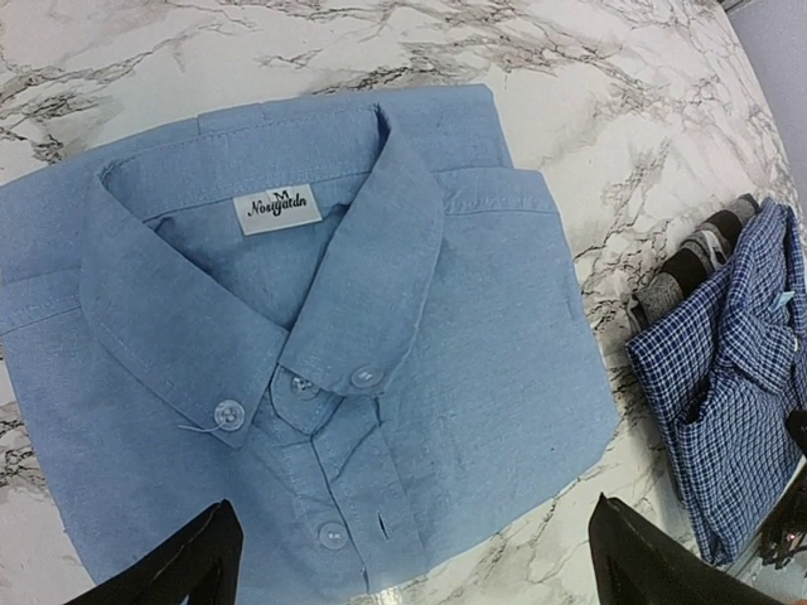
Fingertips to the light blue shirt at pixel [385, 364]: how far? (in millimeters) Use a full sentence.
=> The light blue shirt at pixel [385, 364] is located 72mm from the end effector's fingertips.
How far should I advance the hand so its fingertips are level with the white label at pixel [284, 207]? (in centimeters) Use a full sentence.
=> To be level with the white label at pixel [284, 207], the gripper must still advance 10.1cm.
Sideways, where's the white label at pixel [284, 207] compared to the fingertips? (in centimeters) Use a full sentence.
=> Relative to the jaws, the side-to-side position of the white label at pixel [284, 207] is 5.2cm to the left.
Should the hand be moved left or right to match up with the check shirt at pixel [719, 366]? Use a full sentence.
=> In this image, the check shirt at pixel [719, 366] sits on the gripper's right.
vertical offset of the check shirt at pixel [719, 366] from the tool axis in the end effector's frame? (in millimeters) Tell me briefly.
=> Move the gripper 39mm down.
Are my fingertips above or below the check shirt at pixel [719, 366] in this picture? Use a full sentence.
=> In the picture, the fingertips are below the check shirt at pixel [719, 366].
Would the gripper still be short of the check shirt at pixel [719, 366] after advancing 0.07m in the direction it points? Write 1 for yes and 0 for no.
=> 1
